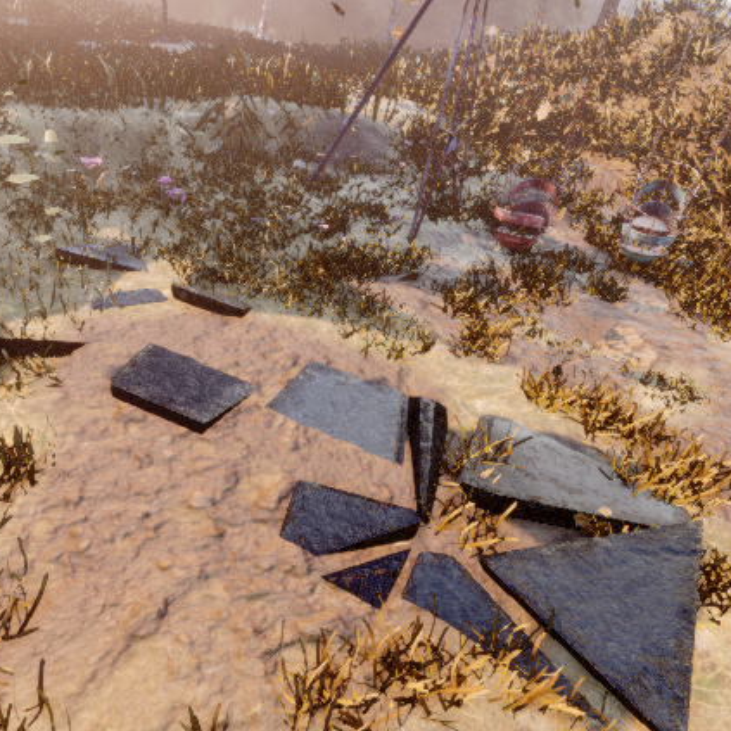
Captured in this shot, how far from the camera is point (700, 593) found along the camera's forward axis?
4363 millimetres

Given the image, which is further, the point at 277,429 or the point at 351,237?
the point at 351,237

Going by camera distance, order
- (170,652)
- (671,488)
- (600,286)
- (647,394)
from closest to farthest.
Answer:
(170,652)
(671,488)
(647,394)
(600,286)

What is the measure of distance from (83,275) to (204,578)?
20.7 feet

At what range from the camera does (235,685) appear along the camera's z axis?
3254 mm

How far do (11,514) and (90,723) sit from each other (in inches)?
91.0

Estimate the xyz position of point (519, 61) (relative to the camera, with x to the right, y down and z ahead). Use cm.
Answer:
(665, -1303, 2573)

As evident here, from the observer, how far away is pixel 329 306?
8.75 m

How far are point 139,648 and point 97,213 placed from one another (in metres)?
8.93

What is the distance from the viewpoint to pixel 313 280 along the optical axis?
9085 millimetres

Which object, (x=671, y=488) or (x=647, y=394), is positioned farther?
(x=647, y=394)

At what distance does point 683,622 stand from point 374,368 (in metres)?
4.46

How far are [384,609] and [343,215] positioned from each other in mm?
9362

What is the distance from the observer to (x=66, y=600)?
156 inches

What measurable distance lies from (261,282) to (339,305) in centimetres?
158

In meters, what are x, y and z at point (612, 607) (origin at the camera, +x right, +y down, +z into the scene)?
(1.89, 1.86, 4.08)

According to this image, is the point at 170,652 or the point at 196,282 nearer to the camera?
the point at 170,652

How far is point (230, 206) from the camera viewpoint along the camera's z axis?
454 inches

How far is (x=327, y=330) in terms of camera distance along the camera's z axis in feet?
26.5

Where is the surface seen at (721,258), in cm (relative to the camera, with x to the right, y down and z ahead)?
(750, -220, 1206)

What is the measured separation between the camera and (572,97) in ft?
72.0

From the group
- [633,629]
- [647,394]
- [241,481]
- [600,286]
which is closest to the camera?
[633,629]

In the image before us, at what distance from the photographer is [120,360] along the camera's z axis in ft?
22.4
